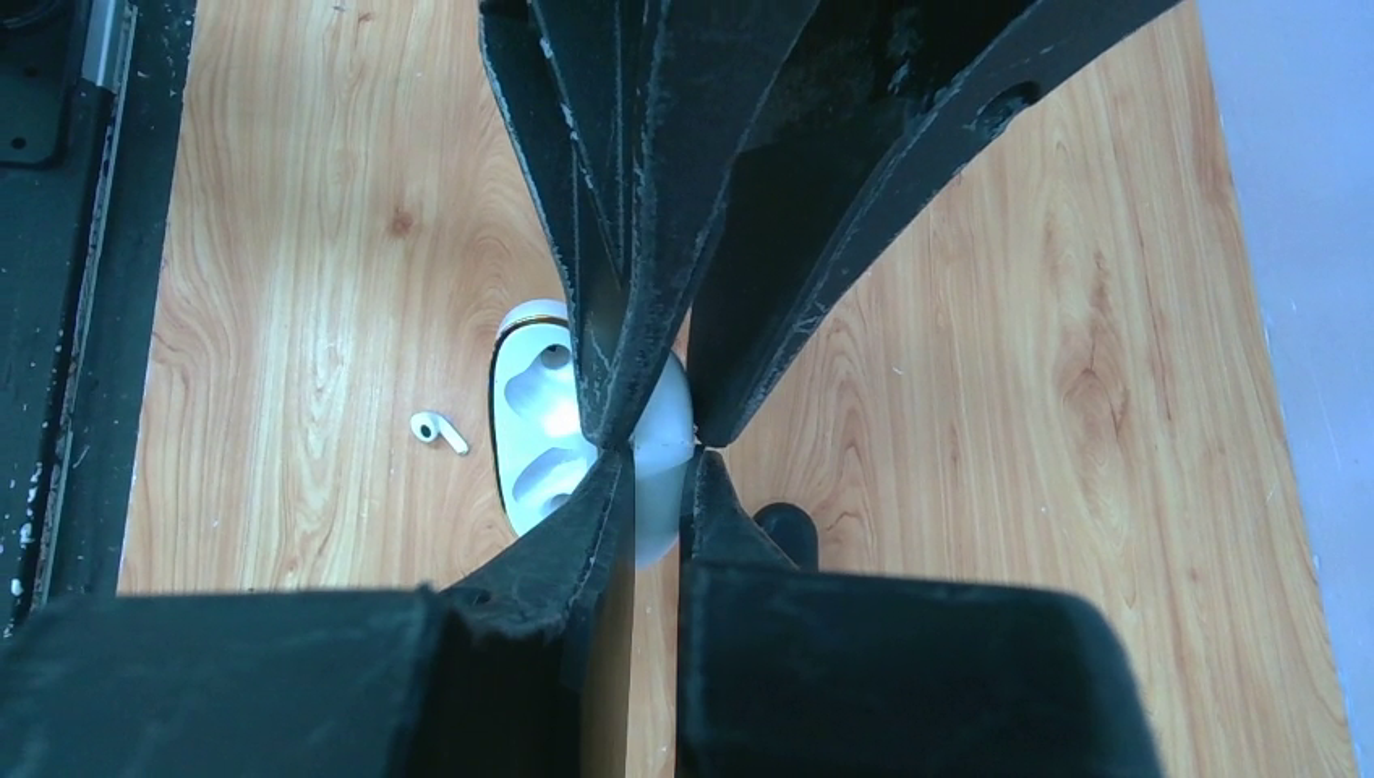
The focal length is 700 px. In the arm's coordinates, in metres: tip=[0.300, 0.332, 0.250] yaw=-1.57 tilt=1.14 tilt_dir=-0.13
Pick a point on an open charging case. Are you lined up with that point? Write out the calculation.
Open charging case: at (543, 425)
Going straight down, the gripper lands at: (560, 522)
Gap right in the picture ≈ -0.023 m
Gap up in the picture ≈ 0.008 m
Picture right, in the arm's axes = (cos(yaw), sin(yaw)) = (cos(-1.57), sin(-1.57)) = (0.001, -1.000)
Picture up, in the arm's axes = (-sin(yaw), cos(yaw)) = (1.000, 0.001)
Move = gap right × picture right + gap up × picture up = -0.023 × (0.001, -1.000) + 0.008 × (1.000, 0.001) = (0.008, 0.023) m
New position = tip + move = (0.300, 0.332) + (0.008, 0.023) = (0.308, 0.355) m
Length of the move = √(0.008² + 0.023²) = 0.024 m
Lined up (within 0.02 m)? 0.024 ≥ 0.02, so no
